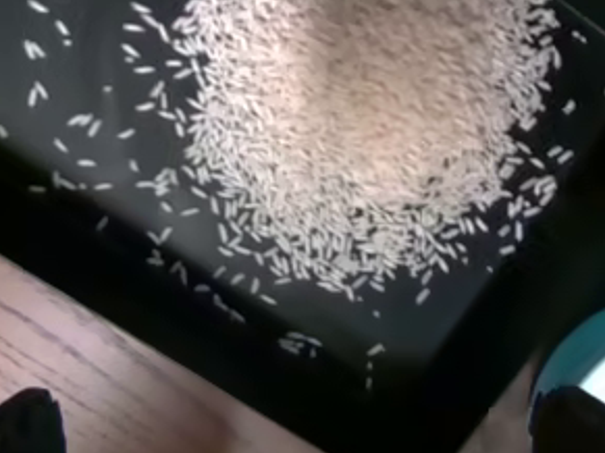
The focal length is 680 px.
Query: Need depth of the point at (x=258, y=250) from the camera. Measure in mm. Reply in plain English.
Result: Along the camera's viewing axis, the point at (x=258, y=250) is 256 mm out.
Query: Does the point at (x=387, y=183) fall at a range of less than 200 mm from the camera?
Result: nope
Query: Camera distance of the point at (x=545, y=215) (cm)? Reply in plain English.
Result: The point at (x=545, y=215) lies at roughly 25.7 cm from the camera.
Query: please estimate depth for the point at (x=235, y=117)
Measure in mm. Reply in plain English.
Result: The point at (x=235, y=117) sits 243 mm from the camera.
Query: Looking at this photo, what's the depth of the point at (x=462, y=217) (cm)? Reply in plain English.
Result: The camera sees the point at (x=462, y=217) at a depth of 25.6 cm.
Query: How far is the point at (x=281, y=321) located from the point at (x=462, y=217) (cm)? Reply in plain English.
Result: The Euclidean distance from the point at (x=281, y=321) to the point at (x=462, y=217) measures 8.0 cm.
